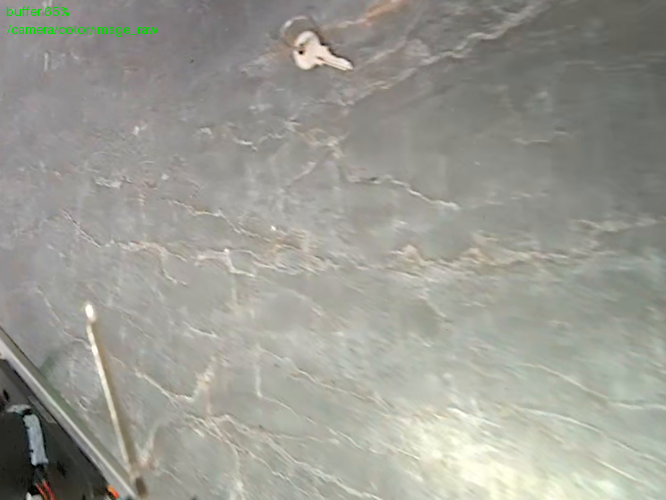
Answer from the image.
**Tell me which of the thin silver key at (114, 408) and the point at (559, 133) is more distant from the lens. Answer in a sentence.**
The thin silver key at (114, 408) is the farther one.

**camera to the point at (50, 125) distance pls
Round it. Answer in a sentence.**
I'd estimate 17 inches.

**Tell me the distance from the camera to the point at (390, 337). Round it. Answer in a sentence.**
It's roughly 10 inches from the lens.

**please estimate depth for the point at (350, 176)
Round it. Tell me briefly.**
10 inches.

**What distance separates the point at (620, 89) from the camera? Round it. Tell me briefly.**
8 inches, roughly.

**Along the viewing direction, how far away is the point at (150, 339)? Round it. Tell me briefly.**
About 14 inches from the camera.

